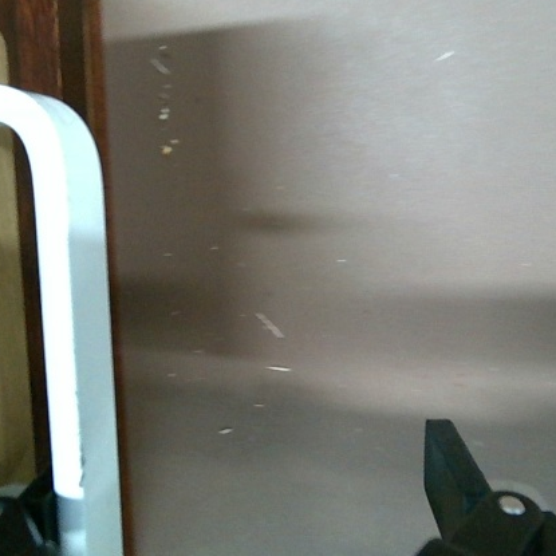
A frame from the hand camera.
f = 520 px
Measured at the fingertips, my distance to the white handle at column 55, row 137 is 0.11 metres.
